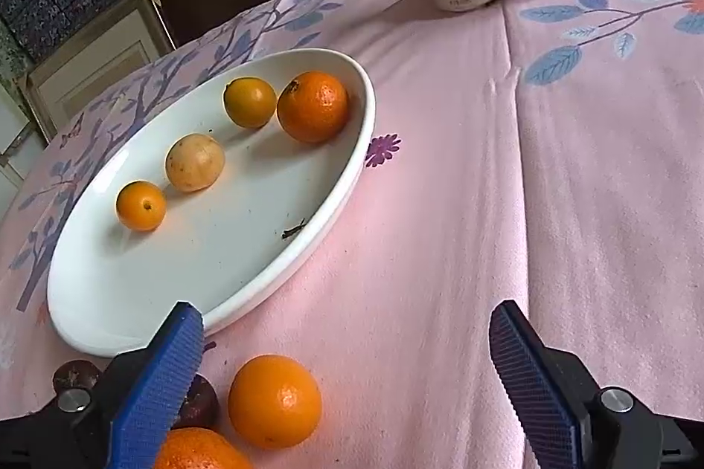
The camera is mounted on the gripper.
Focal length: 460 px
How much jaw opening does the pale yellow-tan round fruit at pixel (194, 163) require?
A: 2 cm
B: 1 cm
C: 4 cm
C
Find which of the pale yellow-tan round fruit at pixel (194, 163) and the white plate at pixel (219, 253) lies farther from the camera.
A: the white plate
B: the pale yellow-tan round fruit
B
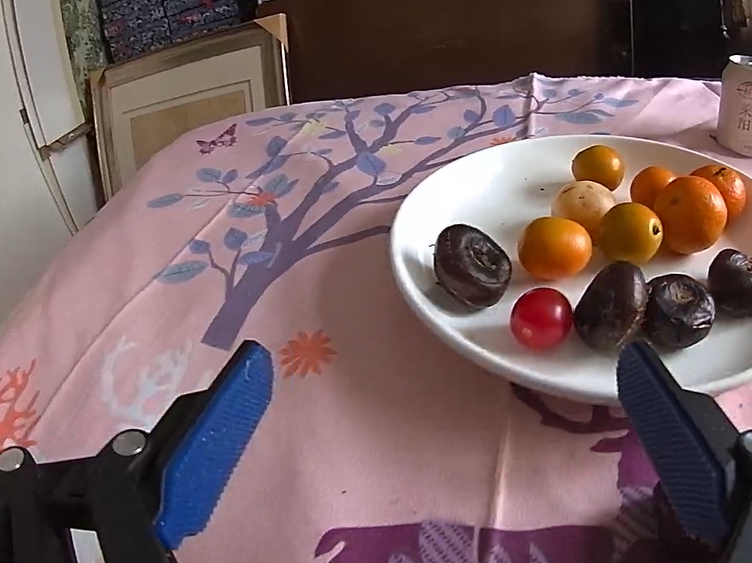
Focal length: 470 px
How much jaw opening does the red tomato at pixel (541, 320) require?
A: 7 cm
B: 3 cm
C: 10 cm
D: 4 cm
B
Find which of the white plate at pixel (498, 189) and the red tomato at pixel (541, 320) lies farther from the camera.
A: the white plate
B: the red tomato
A
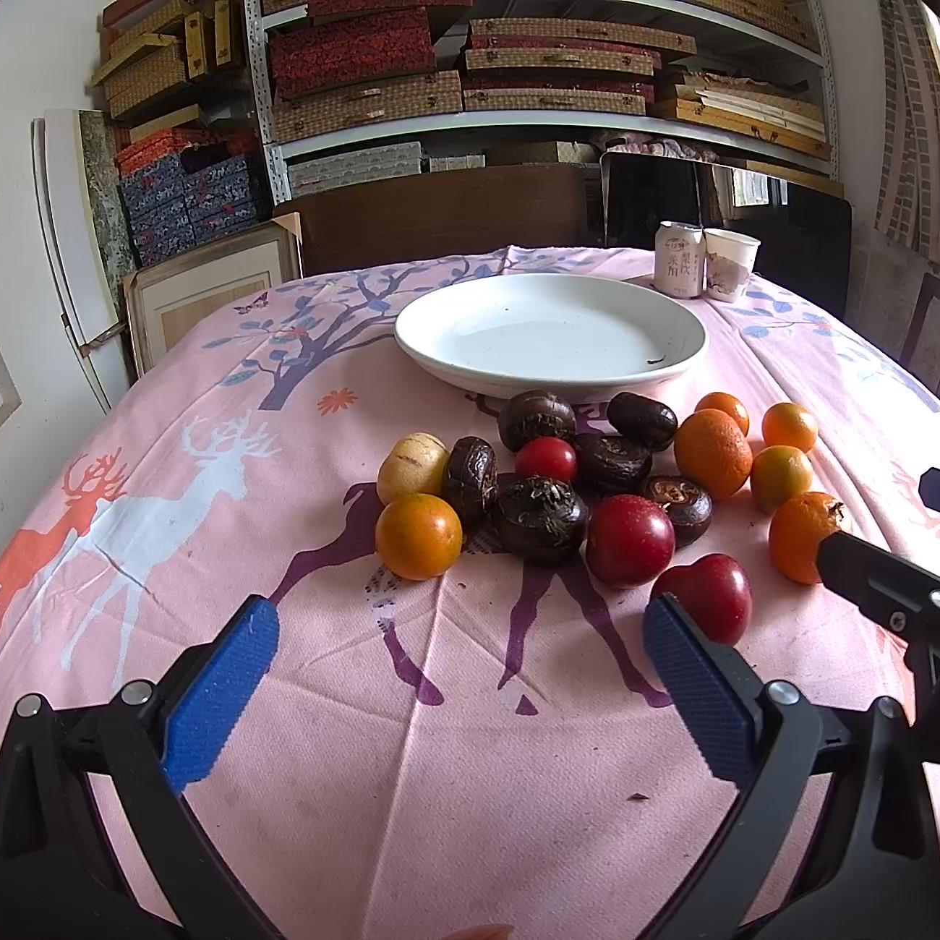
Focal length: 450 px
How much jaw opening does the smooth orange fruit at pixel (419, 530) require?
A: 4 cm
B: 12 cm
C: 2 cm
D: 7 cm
A
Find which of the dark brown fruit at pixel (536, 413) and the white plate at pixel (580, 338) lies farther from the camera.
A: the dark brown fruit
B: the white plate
B
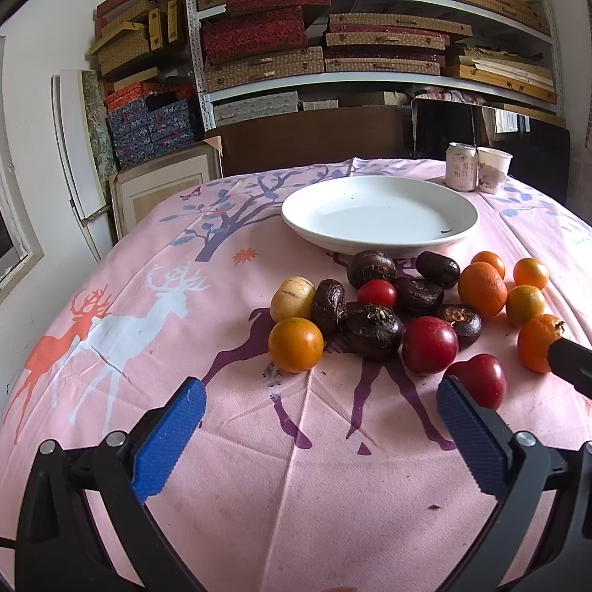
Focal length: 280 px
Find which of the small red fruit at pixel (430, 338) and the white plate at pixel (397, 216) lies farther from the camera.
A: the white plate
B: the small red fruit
A
